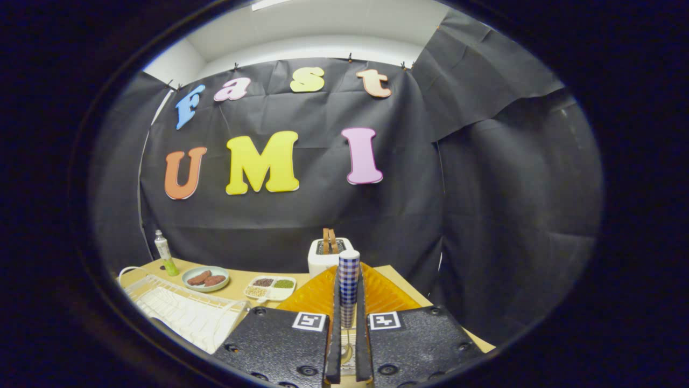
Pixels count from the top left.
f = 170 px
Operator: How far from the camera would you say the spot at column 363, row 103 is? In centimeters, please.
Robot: Around 78.2cm.
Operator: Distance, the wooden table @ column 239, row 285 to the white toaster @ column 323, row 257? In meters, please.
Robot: Around 0.372m.
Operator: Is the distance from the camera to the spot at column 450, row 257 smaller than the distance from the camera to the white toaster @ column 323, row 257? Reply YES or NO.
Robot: NO.
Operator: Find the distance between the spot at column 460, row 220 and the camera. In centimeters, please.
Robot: Around 64.3cm.
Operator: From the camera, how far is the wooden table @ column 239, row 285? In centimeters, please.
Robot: Around 44.1cm.
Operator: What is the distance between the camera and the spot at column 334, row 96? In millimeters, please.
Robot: Around 762mm.
